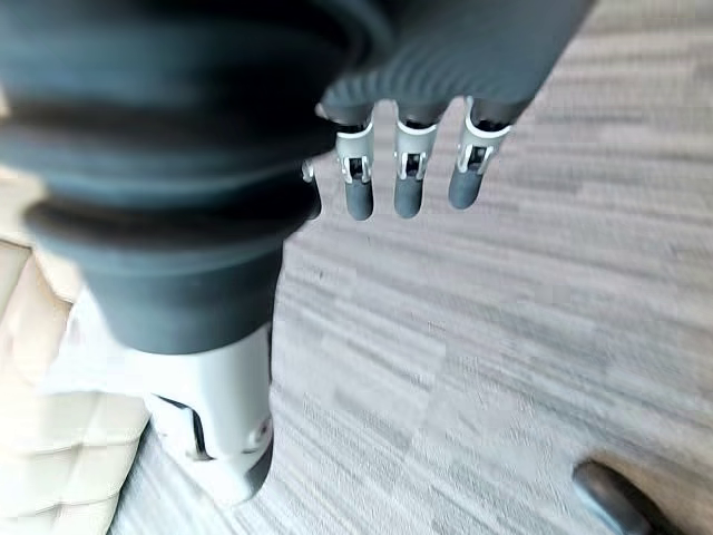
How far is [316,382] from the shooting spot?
80.9cm

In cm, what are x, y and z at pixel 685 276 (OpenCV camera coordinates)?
(47.9, -1.0, 48.6)

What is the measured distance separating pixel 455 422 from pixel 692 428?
1.023ft

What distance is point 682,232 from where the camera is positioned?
0.497m

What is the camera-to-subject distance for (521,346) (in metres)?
0.583

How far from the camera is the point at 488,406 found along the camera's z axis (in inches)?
23.38

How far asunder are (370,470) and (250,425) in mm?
705

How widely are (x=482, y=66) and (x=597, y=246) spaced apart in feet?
2.033

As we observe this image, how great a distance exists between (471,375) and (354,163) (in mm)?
562

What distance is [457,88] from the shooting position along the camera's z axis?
0.225 ft

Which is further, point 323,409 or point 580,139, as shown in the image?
point 323,409

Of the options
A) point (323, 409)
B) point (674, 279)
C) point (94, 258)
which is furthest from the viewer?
point (323, 409)

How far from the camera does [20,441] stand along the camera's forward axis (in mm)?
871

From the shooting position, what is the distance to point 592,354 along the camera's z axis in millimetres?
529

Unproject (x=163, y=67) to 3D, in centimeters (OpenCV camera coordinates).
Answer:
(-1.8, -2.2, 3.6)

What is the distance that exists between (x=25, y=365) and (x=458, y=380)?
1.017 m

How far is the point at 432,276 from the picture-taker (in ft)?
2.296

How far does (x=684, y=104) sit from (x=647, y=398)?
1.446ft

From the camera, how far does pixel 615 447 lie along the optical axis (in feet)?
1.615

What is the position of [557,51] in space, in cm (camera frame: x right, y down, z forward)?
(4.2, -4.5, 6.8)

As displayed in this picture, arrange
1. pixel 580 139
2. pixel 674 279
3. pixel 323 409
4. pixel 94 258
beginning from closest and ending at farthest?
pixel 94 258 < pixel 674 279 < pixel 580 139 < pixel 323 409

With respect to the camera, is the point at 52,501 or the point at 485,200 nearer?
the point at 485,200

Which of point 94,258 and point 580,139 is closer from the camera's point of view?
point 94,258
